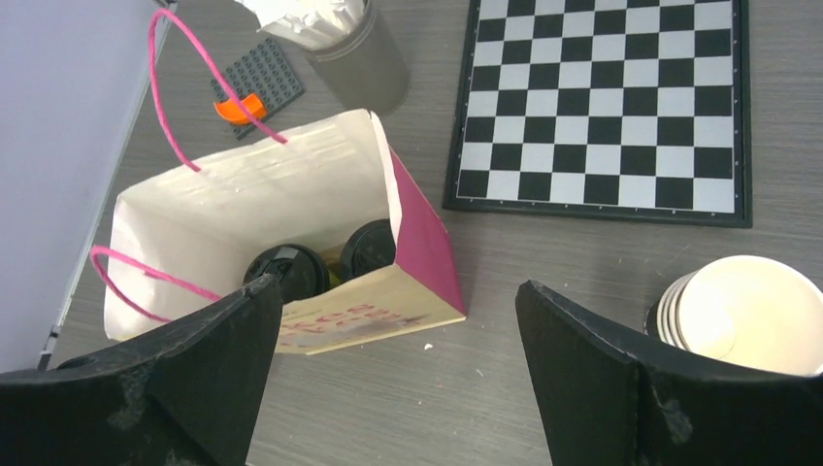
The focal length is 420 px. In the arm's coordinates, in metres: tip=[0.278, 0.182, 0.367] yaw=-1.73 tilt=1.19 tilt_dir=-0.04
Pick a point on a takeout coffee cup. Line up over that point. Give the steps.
Takeout coffee cup: at (739, 313)
Spot straight below the gripper: (492, 343)
Offset right in the picture: about 0.182 m
Offset up in the picture: about 0.007 m
Picture right, in the arm's axes = (cos(yaw), sin(yaw)) = (cos(-1.73), sin(-1.73)) = (-0.159, -0.987)
Picture up, in the arm's axes = (-sin(yaw), cos(yaw)) = (0.987, -0.159)
Move = offset right * picture right + offset up * picture up = 0.182 * (-0.159, -0.987) + 0.007 * (0.987, -0.159) = (-0.022, -0.181) m
New position = tip + move = (0.278, 0.182) + (-0.022, -0.181) = (0.256, 0.001) m
Length of the move = sqrt((-0.022)^2 + (-0.181)^2) = 0.182 m
Lined up before moving (within 0.02 m)? 0.182 >= 0.02, so no
